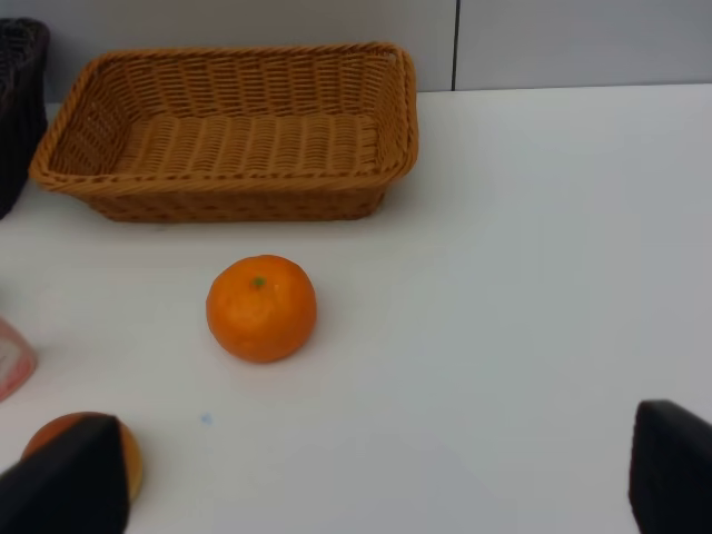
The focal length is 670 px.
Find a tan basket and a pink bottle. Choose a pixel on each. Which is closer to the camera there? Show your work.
Tan basket: pixel (290, 132), depth ≈ 63.1 cm
Pink bottle: pixel (18, 362), depth ≈ 45.7 cm
Comparison: 45.7 < 63.1
Answer: pink bottle
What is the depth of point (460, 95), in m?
0.672
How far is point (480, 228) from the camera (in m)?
0.540
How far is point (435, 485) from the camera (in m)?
0.394
